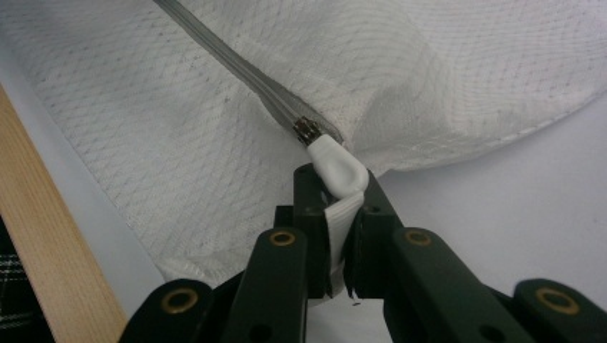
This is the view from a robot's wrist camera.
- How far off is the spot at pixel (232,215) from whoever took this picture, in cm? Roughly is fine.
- 12 cm, roughly.
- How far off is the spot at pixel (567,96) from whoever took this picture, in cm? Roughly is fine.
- 16 cm, roughly.
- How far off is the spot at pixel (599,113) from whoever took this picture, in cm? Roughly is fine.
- 16 cm, roughly.
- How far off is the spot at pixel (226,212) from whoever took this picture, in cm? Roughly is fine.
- 12 cm, roughly.
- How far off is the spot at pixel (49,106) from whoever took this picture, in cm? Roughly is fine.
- 16 cm, roughly.
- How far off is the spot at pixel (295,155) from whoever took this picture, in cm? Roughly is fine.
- 13 cm, roughly.
